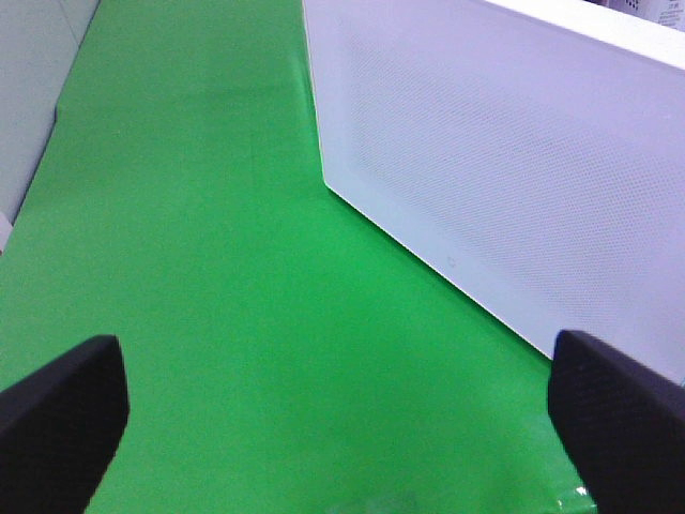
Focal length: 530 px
The spot at [568, 198] vs the spot at [163, 395], which is nearer the lens?
The spot at [568, 198]
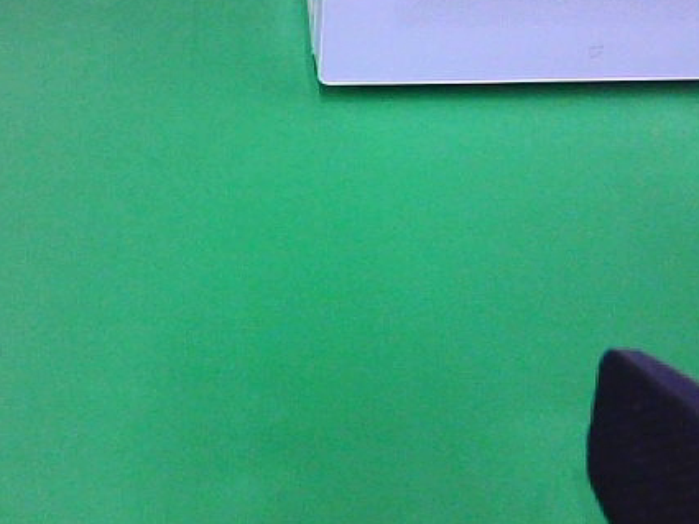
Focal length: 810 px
The spot at [17, 455] vs the spot at [323, 165], which is nearer the lens?
The spot at [17, 455]
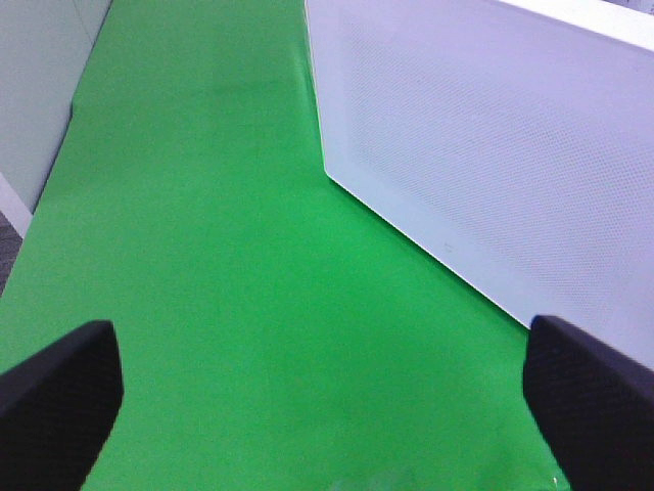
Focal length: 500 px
The spot at [56, 391] vs the spot at [321, 477], which is nearer the lens?
The spot at [56, 391]
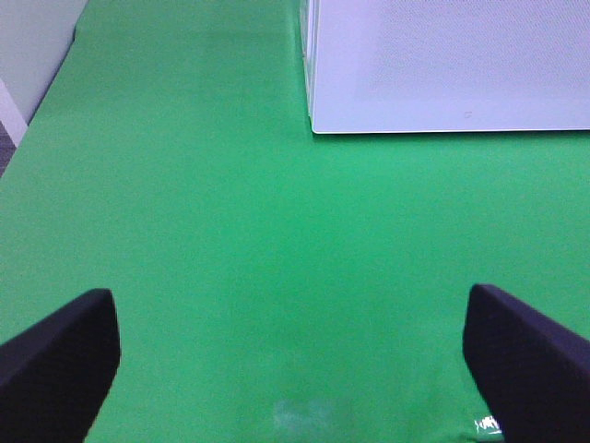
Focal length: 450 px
The spot at [219, 232] vs the spot at [182, 346], which is nearer the lens?
The spot at [182, 346]
